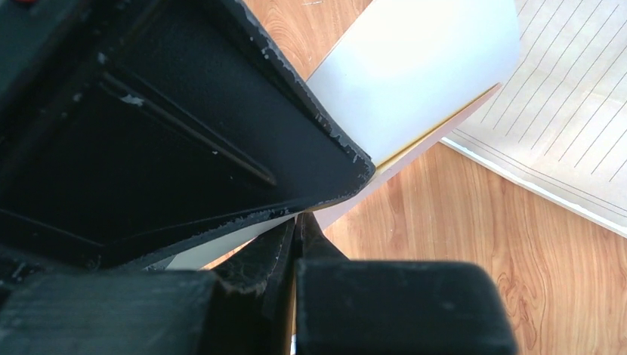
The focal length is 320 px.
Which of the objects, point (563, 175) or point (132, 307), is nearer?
point (132, 307)

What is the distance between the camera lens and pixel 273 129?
0.256 ft

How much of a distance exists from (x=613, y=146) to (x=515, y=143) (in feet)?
0.214

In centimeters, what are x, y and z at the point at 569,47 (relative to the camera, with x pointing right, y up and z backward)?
(21.4, 10.9, -26.9)

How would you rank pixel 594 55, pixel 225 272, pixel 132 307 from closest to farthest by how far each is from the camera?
pixel 132 307, pixel 225 272, pixel 594 55

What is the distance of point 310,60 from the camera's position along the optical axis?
330mm

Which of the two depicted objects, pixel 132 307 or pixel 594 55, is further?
pixel 594 55

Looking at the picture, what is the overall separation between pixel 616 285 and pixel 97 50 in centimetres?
40.8

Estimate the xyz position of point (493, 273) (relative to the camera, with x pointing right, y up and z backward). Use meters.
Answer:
(0.177, -0.094, -0.319)

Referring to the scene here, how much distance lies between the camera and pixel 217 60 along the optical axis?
0.064 metres

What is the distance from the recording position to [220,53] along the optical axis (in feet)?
0.207

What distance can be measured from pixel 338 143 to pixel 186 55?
1.76 inches

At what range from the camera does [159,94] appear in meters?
0.060

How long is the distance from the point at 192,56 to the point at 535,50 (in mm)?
315

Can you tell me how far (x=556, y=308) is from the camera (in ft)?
1.013

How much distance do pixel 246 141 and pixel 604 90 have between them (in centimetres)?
32.2

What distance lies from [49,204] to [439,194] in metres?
0.312

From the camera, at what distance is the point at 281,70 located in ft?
0.216

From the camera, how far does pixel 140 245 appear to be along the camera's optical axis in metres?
0.071

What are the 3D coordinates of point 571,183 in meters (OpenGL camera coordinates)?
(0.212, -0.005, -0.266)

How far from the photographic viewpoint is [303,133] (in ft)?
0.272

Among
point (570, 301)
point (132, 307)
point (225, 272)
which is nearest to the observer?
point (132, 307)
